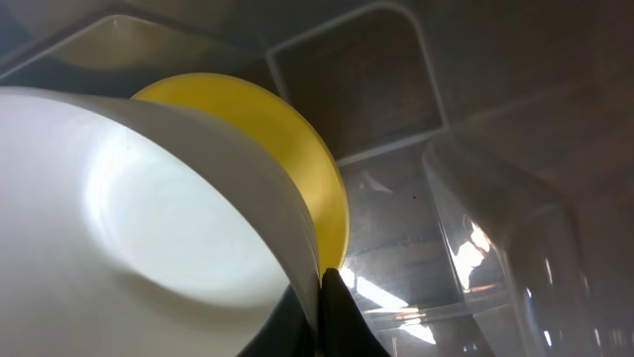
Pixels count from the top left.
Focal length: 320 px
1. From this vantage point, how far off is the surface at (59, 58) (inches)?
7.8 inches.
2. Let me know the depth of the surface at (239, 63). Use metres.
0.178 metres.
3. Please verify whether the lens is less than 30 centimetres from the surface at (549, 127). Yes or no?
Yes.
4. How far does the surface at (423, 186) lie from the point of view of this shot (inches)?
6.9 inches.
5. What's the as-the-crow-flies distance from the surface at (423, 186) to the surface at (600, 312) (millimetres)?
119 millimetres.
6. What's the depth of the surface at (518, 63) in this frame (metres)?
0.151 metres.
